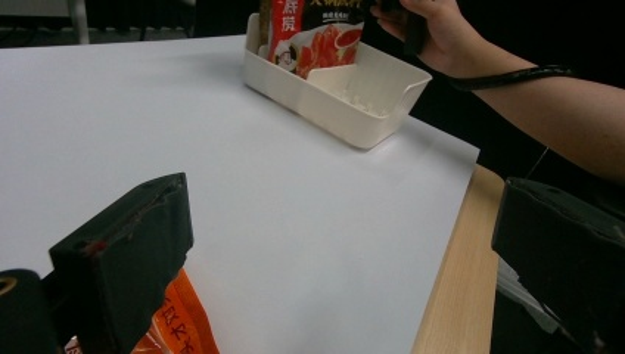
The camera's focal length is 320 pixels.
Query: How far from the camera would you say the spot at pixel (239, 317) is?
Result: About 18.9 centimetres.
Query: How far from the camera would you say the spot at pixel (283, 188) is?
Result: About 29.9 centimetres.
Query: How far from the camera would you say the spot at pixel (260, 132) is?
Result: About 36.8 centimetres.
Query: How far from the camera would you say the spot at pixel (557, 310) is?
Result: About 6.8 centimetres.
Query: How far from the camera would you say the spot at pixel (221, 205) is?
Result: About 25.8 centimetres.
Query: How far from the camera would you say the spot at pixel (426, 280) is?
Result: About 25.7 centimetres.
